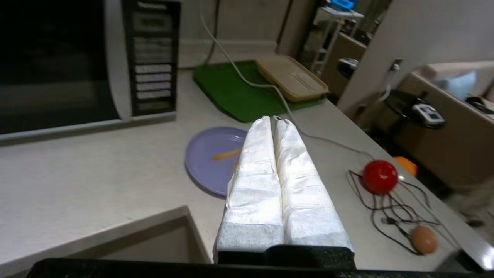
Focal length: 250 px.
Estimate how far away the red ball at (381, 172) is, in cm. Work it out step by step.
Real size: about 7.7 cm
Endpoints: (370, 192), (388, 162)
Apparent size = sqrt((388 - 370)^2 + (192 - 162)^2) = 35 px
Depth = focal length * real size / apparent size = 250 * 7.7 / 35 = 55.0 cm
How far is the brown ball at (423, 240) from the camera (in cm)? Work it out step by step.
Real size: about 4.6 cm
Endpoints: (415, 248), (433, 232)
Apparent size = sqrt((433 - 415)^2 + (248 - 232)^2) = 24 px
Depth = focal length * real size / apparent size = 250 * 4.6 / 24 = 47.9 cm
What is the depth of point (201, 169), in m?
0.515
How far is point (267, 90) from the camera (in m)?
0.805
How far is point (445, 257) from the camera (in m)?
0.513
